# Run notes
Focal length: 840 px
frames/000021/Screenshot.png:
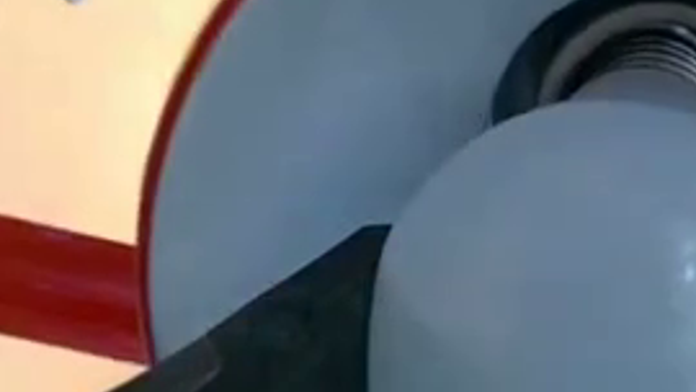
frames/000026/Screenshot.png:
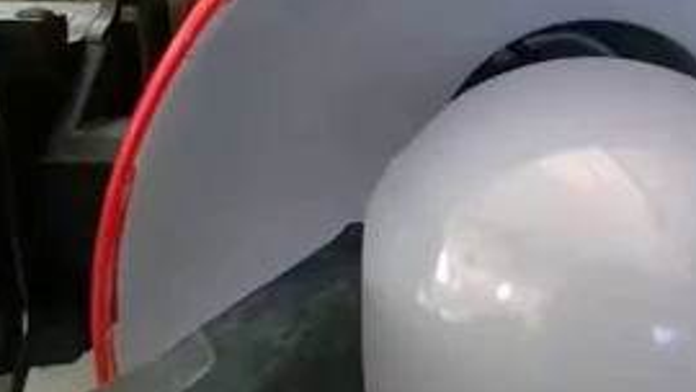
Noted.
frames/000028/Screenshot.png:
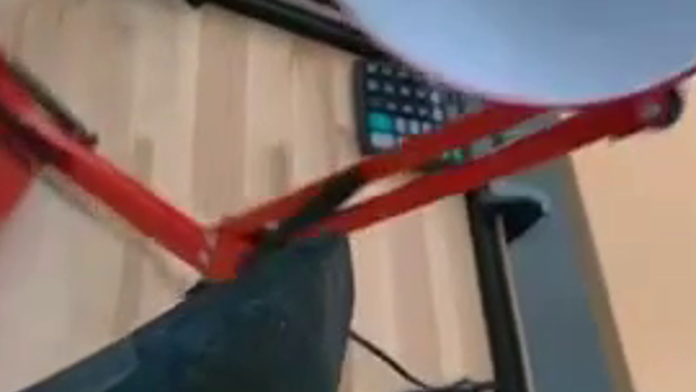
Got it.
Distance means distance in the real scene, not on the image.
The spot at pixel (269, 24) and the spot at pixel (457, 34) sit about 64.9 cm from each other.
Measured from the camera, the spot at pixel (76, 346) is 58.2 cm away.
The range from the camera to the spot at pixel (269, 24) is 82.0 cm.
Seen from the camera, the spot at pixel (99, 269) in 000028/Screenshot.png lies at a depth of 61.5 cm.
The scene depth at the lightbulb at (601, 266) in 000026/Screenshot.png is 7.6 cm.
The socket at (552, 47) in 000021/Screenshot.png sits 11.8 cm from the camera.
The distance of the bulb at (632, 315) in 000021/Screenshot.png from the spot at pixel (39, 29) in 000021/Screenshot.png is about 81.1 cm.
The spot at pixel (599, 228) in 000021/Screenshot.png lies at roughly 7.8 cm from the camera.
